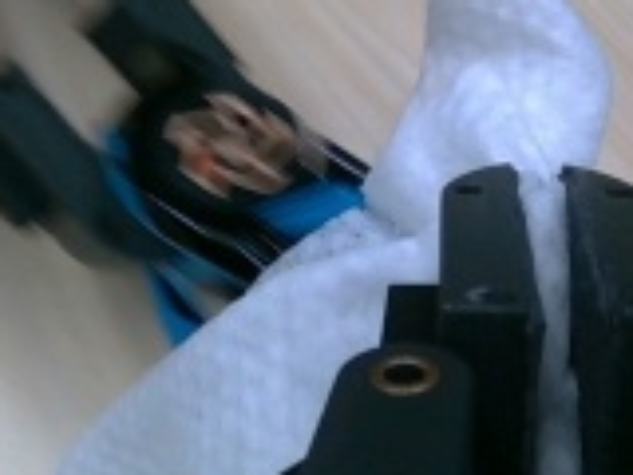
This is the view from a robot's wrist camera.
<question>Can you estimate how far the spot at pixel column 263, row 17 is from the crumpled white wipe at column 480, row 96?</question>
<answer>About 14.7 centimetres.</answer>
<question>Under 18 centimetres from the camera, the crumpled white wipe at column 480, row 96? Reply YES or NO.</question>
<answer>YES.</answer>
<question>Estimate how far from the lens the spot at pixel column 144, row 219 is.</question>
<answer>I'd say 13.2 centimetres.</answer>
<question>Do you think the spot at pixel column 263, row 17 or the spot at pixel column 540, row 33 is closer to the camera?</question>
<answer>Looks like the spot at pixel column 540, row 33.</answer>
